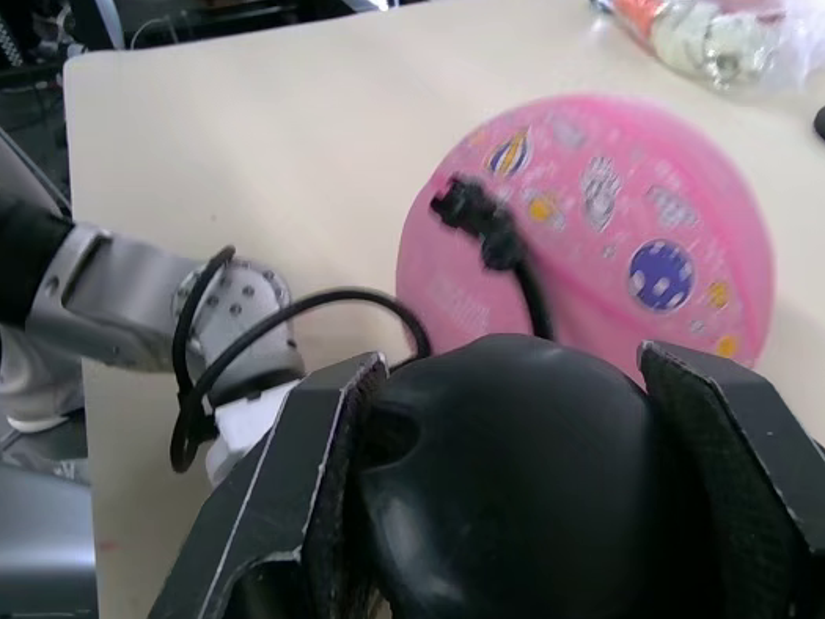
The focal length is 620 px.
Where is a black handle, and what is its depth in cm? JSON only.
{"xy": [535, 516], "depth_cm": 6.7}
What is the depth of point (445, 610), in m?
0.062
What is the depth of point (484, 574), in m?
0.064
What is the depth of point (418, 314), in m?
0.259
